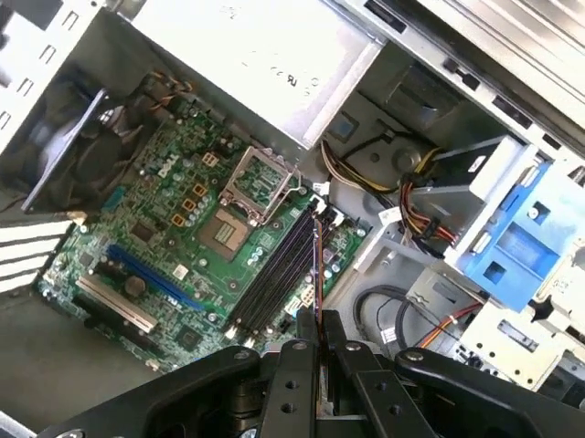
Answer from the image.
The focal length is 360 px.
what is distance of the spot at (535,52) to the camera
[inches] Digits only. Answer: 7.9
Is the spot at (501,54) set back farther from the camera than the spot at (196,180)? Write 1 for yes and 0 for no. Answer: 0
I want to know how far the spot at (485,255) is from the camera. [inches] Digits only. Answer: 8.3
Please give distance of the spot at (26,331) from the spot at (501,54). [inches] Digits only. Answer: 16.4
